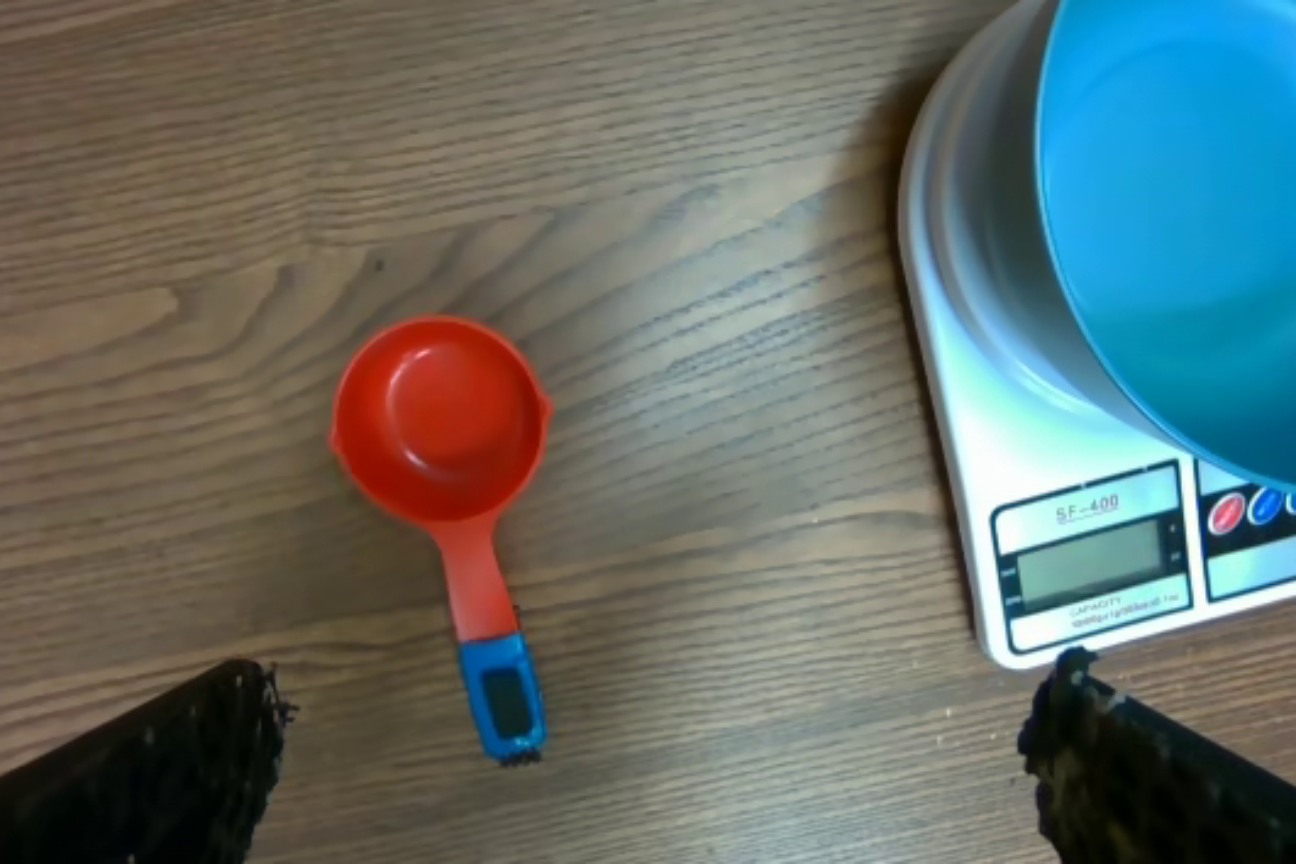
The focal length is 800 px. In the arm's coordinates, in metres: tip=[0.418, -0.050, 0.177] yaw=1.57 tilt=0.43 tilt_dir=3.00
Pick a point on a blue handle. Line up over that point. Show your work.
Blue handle: at (499, 665)
Spot straight below the gripper: (630, 506)
Offset right in the picture ≈ -0.043 m
Offset up in the picture ≈ -0.050 m
Picture right, in the arm's axes = (cos(yaw), sin(yaw)) = (cos(1.57), sin(1.57)) = (0.001, 1.000)
Picture up, in the arm's axes = (-sin(yaw), cos(yaw)) = (-1.000, 0.001)
Move = offset right · picture right + offset up · picture up = -0.043 · (0.001, 1.000) + (-0.050) · (-1.000, 0.001) = (0.050, -0.043) m
Target = tip + move = (0.418, -0.050) + (0.050, -0.043) = (0.468, -0.093) m
Distance to move = √(0.050² + (-0.043)²) = 0.066 m
Already lined up (within 0.02 m)? 0.066 ≥ 0.02, so no
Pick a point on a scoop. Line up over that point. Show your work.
Scoop: at (438, 403)
Spot straight below the gripper: (630, 506)
Offset right in the picture ≈ -0.064 m
Offset up in the picture ≈ 0.035 m
Picture right, in the arm's axes = (cos(yaw), sin(yaw)) = (cos(1.57), sin(1.57)) = (0.001, 1.000)
Picture up, in the arm's axes = (-sin(yaw), cos(yaw)) = (-1.000, 0.001)
Move = offset right · picture right + offset up · picture up = -0.064 · (0.001, 1.000) + 0.035 · (-1.000, 0.001) = (-0.035, -0.064) m
Target = tip + move = (0.418, -0.050) + (-0.035, -0.064) = (0.383, -0.114) m
Distance to move = √((-0.035)² + (-0.064)²) = 0.073 m
Already lined up (within 0.02 m)? 0.073 ≥ 0.02, so no
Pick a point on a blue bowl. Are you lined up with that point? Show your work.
Blue bowl: at (1241, 157)
Spot straight below the gripper: (630, 506)
Offset right in the picture ≈ 0.185 m
Offset up in the picture ≈ 0.112 m
Picture right, in the arm's axes = (cos(yaw), sin(yaw)) = (cos(1.57), sin(1.57)) = (0.001, 1.000)
Picture up, in the arm's axes = (-sin(yaw), cos(yaw)) = (-1.000, 0.001)
Move = offset right · picture right + offset up · picture up = 0.185 · (0.001, 1.000) + 0.112 · (-1.000, 0.001) = (-0.112, 0.185) m
Target = tip + move = (0.418, -0.050) + (-0.112, 0.185) = (0.306, 0.135) m
Distance to move = √((-0.112)² + 0.185²) = 0.216 m
Lined up (within 0.02 m)? 0.216 ≥ 0.02, so no
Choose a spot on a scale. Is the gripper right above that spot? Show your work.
Scale: at (1128, 545)
Spot straight below the gripper: (630, 506)
Offset right in the picture ≈ 0.169 m
Offset up in the picture ≈ -0.011 m
Picture right, in the arm's axes = (cos(yaw), sin(yaw)) = (cos(1.57), sin(1.57)) = (0.001, 1.000)
Picture up, in the arm's axes = (-sin(yaw), cos(yaw)) = (-1.000, 0.001)
Move = offset right · picture right + offset up · picture up = 0.169 · (0.001, 1.000) + (-0.011) · (-1.000, 0.001) = (0.011, 0.169) m
Target = tip + move = (0.418, -0.050) + (0.011, 0.169) = (0.429, 0.119) m
Distance to move = √(0.011² + 0.169²) = 0.169 m
Lined up (within 0.02 m)? 0.169 ≥ 0.02, so no
